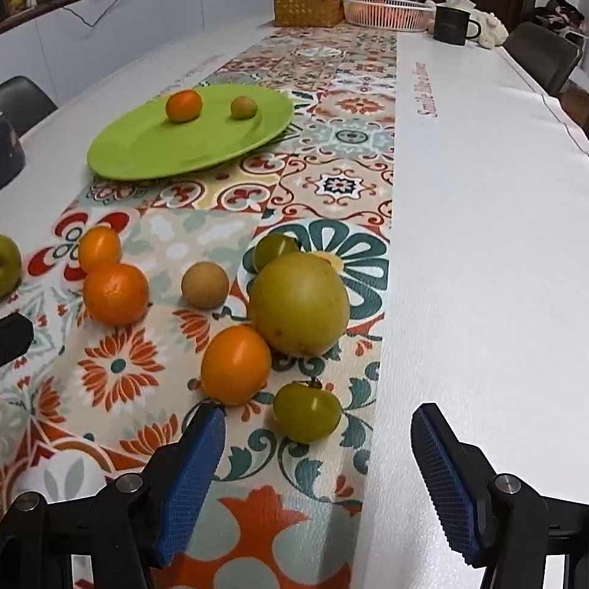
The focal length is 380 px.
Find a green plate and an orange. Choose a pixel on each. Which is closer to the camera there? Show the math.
Green plate: pixel (142, 144), depth ≈ 34.0 cm
Orange: pixel (236, 363), depth ≈ 16.1 cm
Compare the depths: 16.1 < 34.0
Closer to the camera: orange
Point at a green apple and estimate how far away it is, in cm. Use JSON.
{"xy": [0, 256], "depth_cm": 20.1}
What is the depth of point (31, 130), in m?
0.441
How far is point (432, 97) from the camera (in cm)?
42.8
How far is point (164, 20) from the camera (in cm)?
125.0
